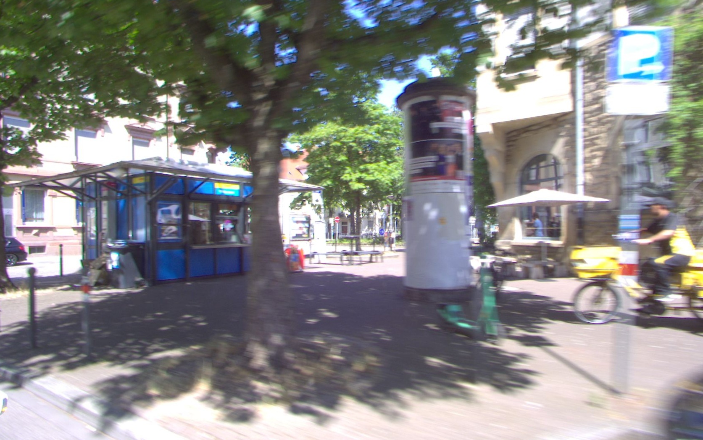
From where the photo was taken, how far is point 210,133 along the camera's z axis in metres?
4.90

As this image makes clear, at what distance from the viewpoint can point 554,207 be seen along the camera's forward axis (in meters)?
11.1

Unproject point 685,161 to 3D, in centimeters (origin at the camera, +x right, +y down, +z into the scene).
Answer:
(670, -113, 799)

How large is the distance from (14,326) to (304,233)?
13382 millimetres

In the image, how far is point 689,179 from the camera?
806 cm

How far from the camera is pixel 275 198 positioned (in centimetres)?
412

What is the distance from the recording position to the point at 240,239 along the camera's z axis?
12.4 m

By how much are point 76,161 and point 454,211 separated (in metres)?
26.6

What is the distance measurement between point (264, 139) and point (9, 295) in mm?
8028

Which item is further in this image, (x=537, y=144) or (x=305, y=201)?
(x=305, y=201)

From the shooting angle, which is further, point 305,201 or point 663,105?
point 305,201

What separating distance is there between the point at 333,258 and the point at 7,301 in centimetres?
1274

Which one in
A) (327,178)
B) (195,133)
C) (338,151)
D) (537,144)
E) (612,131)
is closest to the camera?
(195,133)

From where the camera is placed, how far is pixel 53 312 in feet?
25.2

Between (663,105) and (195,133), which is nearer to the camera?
(663,105)

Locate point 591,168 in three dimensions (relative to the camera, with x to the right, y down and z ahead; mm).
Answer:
(6140, -1260, 10267)

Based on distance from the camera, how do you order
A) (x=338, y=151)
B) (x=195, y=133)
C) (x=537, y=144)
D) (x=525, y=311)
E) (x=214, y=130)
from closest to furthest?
(x=214, y=130) → (x=195, y=133) → (x=525, y=311) → (x=537, y=144) → (x=338, y=151)

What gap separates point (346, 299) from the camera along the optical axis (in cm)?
825

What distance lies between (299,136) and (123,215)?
913cm

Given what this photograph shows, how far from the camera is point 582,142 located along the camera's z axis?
10.4 m

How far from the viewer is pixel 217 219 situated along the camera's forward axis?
11.7 metres

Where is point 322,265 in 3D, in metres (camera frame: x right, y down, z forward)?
(-1.13, 1.73, 16.34)

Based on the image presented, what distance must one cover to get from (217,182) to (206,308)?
520cm
